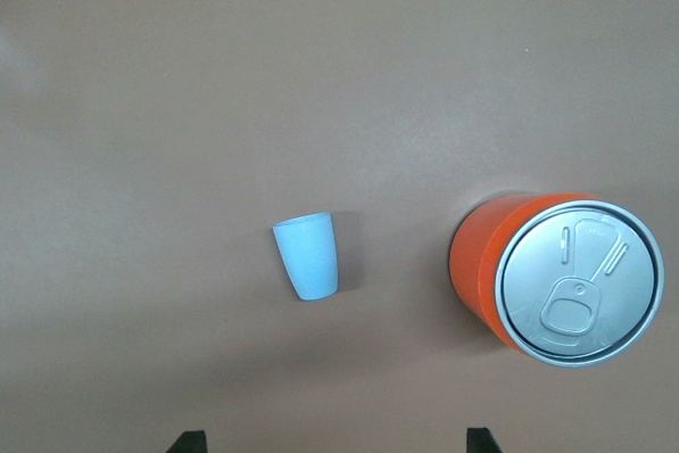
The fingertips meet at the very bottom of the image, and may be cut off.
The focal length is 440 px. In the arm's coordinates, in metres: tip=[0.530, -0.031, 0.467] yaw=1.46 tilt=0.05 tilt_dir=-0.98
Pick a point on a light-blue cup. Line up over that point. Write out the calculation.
Light-blue cup: pixel (304, 238)
Spot straight below the gripper: (368, 268)
Offset right in the image ≈ -0.081 m
Offset up in the image ≈ 0.046 m
Image right, in the arm's axes = (cos(yaw), sin(yaw)) = (cos(1.46), sin(1.46)) = (0.111, 0.994)
Image up, in the arm's axes = (-sin(yaw), cos(yaw)) = (-0.994, 0.111)
Move = offset right * image right + offset up * image up = -0.081 * (0.111, 0.994) + 0.046 * (-0.994, 0.111) = (-0.055, -0.075) m
Target = tip + move = (0.530, -0.031) + (-0.055, -0.075) = (0.475, -0.106) m
Length of the move = sqrt((-0.055)^2 + (-0.075)^2) = 0.093 m
Already lined up (within 0.02 m)? 0.093 >= 0.02, so no
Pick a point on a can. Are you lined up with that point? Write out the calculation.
Can: pixel (560, 272)
Spot straight below the gripper: (368, 268)
Offset right in the image ≈ 0.189 m
Offset up in the image ≈ 0.021 m
Image right, in the arm's axes = (cos(yaw), sin(yaw)) = (cos(1.46), sin(1.46)) = (0.111, 0.994)
Image up, in the arm's axes = (-sin(yaw), cos(yaw)) = (-0.994, 0.111)
Move = offset right * image right + offset up * image up = 0.189 * (0.111, 0.994) + 0.021 * (-0.994, 0.111) = (0.000, 0.190) m
Target = tip + move = (0.530, -0.031) + (0.000, 0.190) = (0.530, 0.159) m
Length of the move = sqrt(0.000^2 + 0.190^2) = 0.190 m
Lined up (within 0.02 m)? 0.190 >= 0.02, so no
